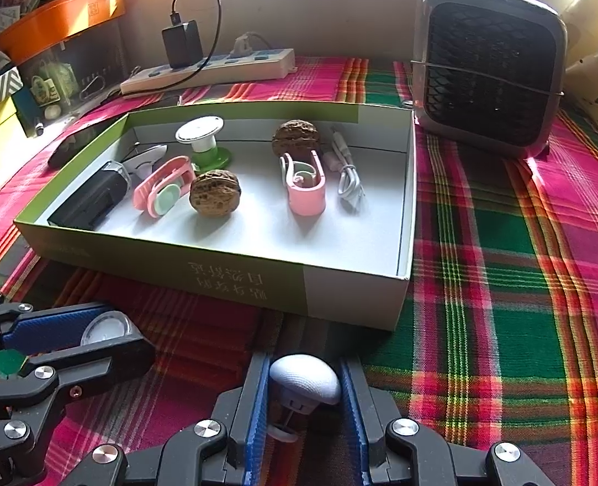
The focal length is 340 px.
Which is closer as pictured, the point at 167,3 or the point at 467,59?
the point at 467,59

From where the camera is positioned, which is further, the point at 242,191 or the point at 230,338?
the point at 242,191

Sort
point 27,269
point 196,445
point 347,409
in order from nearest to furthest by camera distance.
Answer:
point 196,445, point 347,409, point 27,269

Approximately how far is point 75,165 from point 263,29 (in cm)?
41.9

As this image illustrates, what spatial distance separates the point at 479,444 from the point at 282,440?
75 millimetres

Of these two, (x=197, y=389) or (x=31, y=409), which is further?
(x=197, y=389)

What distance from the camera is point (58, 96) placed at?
0.465 m

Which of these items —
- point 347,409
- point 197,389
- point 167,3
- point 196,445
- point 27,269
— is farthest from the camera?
point 167,3

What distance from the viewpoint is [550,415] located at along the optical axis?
0.325ft

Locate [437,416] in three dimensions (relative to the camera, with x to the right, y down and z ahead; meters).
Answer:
(0.053, 0.064, 0.109)

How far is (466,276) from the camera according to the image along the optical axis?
0.509ft

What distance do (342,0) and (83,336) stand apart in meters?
0.541

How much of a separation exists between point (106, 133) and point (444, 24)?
0.911 ft

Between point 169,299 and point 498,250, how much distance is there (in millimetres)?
178

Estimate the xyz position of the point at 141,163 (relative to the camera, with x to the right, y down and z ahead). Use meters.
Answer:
(-0.115, -0.060, 0.227)

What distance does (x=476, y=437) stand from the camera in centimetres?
10.0

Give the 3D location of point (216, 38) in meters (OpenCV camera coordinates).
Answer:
(-0.143, -0.365, 0.511)

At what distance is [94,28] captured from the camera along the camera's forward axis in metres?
0.444

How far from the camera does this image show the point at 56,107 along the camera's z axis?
1.551 feet

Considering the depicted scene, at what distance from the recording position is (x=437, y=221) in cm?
18.6

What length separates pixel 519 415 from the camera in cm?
10.3

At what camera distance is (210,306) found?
0.509 feet

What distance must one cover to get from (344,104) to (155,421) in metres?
0.216
